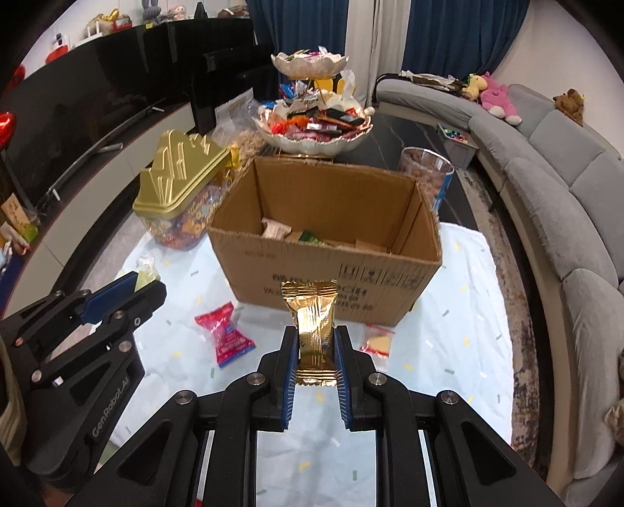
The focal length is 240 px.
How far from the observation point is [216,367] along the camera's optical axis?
28.1 cm

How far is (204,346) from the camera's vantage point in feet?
0.972

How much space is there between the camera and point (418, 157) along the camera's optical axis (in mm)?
373

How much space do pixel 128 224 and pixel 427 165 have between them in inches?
55.69

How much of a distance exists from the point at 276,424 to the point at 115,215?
1.469 meters

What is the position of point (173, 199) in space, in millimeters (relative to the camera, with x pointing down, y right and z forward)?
(-110, -225, 321)

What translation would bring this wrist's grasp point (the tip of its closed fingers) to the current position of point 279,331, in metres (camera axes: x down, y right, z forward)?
(0.049, -0.050, 0.186)

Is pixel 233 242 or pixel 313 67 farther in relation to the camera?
pixel 313 67

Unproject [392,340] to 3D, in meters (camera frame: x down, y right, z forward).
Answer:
(0.098, 0.105, 0.307)

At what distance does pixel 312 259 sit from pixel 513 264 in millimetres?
1200

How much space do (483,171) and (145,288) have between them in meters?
2.024

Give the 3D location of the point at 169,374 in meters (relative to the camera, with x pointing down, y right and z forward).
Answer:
(0.148, -0.203, 0.266)

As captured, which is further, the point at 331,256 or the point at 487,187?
the point at 487,187

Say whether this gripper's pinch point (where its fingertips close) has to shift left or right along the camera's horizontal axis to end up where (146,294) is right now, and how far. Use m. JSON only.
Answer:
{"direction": "left", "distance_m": 0.106}

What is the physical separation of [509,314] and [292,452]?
3.244 feet

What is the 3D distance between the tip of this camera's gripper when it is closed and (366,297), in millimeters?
141

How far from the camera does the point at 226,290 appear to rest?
1.147 ft

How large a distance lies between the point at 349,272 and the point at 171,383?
0.279m

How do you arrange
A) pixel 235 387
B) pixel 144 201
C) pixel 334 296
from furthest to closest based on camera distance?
pixel 144 201 → pixel 334 296 → pixel 235 387

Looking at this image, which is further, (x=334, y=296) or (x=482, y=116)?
(x=482, y=116)

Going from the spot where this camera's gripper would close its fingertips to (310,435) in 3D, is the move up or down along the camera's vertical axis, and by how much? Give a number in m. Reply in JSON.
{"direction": "down", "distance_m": 0.161}

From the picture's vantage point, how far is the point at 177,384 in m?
0.260

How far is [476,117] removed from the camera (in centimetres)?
119.4

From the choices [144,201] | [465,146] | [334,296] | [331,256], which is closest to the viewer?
[334,296]

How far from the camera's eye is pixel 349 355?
0.094 meters

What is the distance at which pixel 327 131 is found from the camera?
1.495 feet

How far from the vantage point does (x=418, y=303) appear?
341mm
